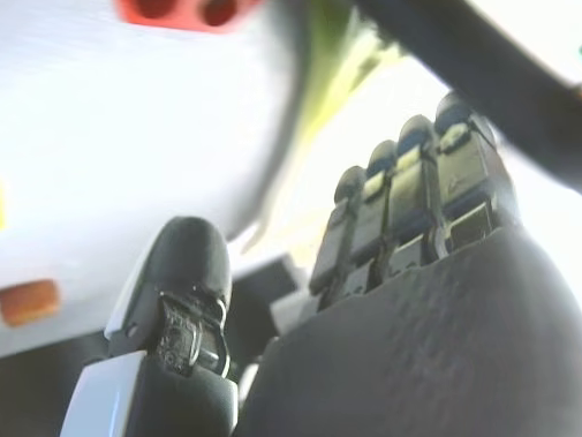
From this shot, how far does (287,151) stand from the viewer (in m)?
0.250

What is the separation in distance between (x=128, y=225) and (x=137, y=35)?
177mm

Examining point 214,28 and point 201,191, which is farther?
point 201,191

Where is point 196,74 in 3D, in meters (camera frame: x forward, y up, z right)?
(0.151, 0.056, -0.036)

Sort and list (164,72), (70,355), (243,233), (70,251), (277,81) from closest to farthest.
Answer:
(164,72) → (277,81) → (70,251) → (243,233) → (70,355)

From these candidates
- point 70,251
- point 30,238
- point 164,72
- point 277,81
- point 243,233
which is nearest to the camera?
point 164,72

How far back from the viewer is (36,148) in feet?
0.534

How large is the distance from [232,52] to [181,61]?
19 mm

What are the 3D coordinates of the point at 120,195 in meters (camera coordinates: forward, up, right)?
(0.225, 0.013, -0.096)

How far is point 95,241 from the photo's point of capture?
287 millimetres

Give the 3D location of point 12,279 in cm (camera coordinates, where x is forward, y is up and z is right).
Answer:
(30.8, -4.7, -21.3)

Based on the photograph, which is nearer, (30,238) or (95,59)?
(95,59)

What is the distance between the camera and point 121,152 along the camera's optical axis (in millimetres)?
184

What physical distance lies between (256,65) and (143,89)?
0.147ft

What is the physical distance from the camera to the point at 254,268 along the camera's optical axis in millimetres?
749

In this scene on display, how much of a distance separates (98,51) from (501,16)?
0.601 ft

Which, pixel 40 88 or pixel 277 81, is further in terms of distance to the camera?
pixel 277 81

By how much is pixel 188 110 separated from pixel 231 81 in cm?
2.4

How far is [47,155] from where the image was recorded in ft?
0.555

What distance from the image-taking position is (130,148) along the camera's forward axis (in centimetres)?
18.3

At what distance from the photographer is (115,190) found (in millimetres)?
217

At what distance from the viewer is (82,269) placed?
1.128 ft

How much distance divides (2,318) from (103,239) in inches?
4.60
